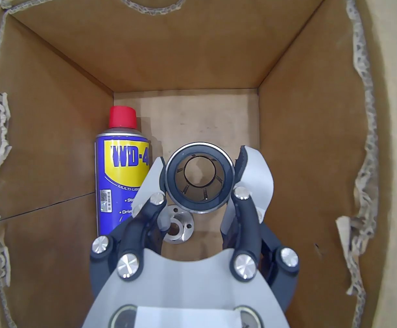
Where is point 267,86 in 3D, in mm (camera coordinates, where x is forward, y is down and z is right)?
(188, -99, 87)

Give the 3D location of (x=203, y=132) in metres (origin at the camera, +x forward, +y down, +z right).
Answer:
(0.222, -0.046, 0.007)

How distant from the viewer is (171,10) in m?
0.101

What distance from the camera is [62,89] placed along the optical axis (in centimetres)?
13.6

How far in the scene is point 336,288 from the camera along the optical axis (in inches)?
3.84

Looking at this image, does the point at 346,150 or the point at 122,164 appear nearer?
the point at 346,150

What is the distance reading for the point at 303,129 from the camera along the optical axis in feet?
0.414

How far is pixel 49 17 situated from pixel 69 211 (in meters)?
0.163

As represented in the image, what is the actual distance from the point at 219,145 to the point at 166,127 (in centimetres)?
8.2

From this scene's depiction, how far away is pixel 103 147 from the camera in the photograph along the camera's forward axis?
0.163 meters

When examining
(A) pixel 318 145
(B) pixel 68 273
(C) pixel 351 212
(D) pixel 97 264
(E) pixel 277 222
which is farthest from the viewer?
(E) pixel 277 222

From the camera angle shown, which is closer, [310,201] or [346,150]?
[346,150]

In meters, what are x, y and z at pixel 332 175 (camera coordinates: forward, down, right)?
(0.100, 0.008, 0.090)

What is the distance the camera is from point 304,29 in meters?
0.108

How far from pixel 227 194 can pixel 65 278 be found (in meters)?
0.168

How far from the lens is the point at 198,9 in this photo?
4.00 inches

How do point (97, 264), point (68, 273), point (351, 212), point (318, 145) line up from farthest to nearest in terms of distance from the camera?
point (68, 273) → point (318, 145) → point (351, 212) → point (97, 264)

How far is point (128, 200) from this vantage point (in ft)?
0.552

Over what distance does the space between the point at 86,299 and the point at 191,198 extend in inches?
6.70

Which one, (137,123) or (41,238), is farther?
(137,123)

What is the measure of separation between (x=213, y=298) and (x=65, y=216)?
0.158m

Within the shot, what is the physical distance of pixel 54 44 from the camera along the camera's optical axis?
0.116 m

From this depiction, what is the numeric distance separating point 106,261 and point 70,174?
124 millimetres
